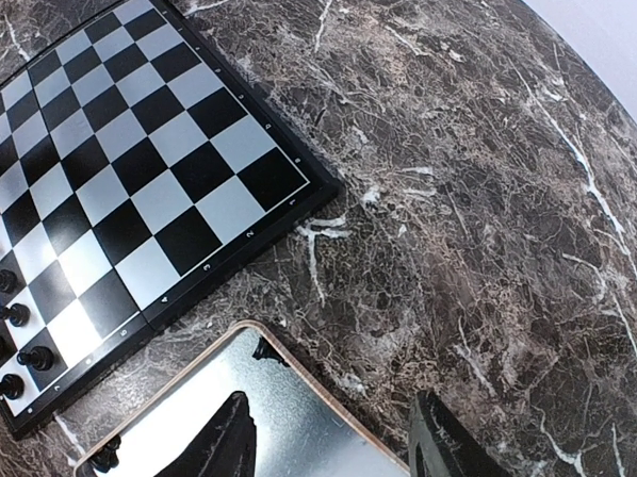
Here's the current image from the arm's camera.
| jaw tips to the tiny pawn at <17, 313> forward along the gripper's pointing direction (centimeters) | 6.4 |
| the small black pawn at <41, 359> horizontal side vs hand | left |
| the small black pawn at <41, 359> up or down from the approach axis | down |
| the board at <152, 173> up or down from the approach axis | up |
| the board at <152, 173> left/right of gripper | left |
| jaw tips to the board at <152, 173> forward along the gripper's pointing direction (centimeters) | 14.4 |
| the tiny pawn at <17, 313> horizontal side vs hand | left |
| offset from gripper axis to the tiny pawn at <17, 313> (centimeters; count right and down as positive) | [-20.0, 3.6] |
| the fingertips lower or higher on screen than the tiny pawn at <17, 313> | lower |
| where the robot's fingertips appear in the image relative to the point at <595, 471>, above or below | above |
